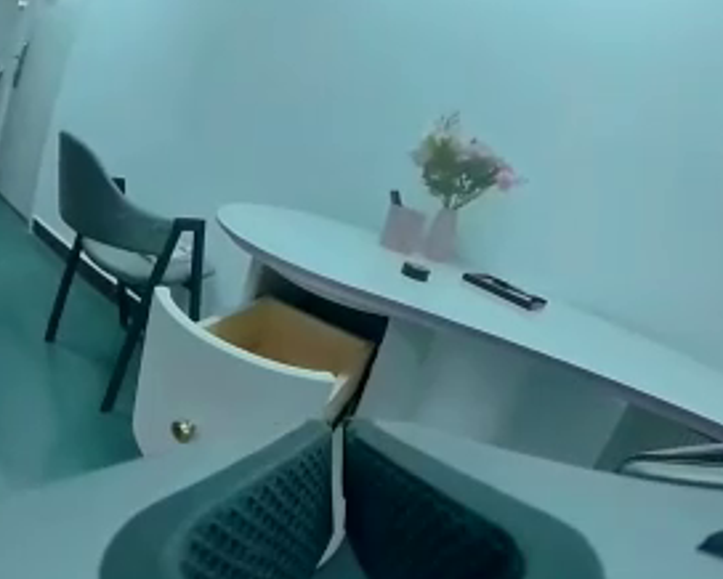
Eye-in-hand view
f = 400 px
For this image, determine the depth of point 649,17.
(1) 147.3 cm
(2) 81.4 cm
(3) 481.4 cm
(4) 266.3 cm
(2) 81.4 cm
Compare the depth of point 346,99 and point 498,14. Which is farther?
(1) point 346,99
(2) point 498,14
(1) point 346,99
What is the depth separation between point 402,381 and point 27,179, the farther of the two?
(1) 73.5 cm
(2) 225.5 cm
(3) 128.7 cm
(3) 128.7 cm
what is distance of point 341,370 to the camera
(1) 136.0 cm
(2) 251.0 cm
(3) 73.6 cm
(3) 73.6 cm
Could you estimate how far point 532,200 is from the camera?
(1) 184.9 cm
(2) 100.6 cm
(2) 100.6 cm
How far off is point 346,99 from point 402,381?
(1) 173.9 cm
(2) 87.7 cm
(2) 87.7 cm
